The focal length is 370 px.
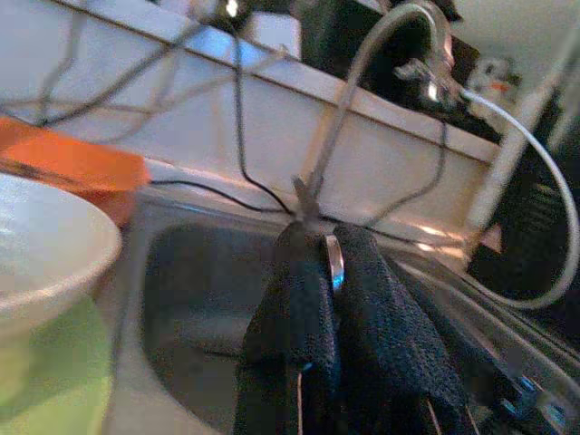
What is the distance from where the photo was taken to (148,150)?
53.5 centimetres

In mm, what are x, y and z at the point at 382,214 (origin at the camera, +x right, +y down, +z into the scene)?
(171, -7, 707)

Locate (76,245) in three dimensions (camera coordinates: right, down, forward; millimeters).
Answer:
(-128, 16, 215)

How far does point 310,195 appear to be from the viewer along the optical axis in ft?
1.804

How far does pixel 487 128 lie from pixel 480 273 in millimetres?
291

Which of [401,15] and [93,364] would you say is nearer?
[93,364]

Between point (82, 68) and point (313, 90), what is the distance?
31.1cm

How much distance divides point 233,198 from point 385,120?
285 millimetres

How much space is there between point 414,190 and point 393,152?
0.095 m

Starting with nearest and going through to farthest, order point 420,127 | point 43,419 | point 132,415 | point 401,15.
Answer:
point 43,419 → point 132,415 → point 401,15 → point 420,127

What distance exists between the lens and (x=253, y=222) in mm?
548

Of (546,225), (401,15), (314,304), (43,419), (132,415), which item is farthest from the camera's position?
(546,225)

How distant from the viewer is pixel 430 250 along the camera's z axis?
2.386ft

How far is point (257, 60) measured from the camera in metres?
0.506

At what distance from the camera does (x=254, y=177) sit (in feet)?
1.969

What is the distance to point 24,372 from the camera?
7.24 inches

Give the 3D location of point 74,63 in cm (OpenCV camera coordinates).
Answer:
(-27.4, -19.3, 45.4)

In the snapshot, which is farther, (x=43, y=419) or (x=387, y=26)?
(x=387, y=26)

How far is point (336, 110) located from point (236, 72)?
16.3 cm

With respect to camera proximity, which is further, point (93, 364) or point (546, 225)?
point (546, 225)

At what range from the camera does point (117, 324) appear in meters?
0.253

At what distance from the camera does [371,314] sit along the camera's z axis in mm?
65

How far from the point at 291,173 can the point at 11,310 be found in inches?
19.84
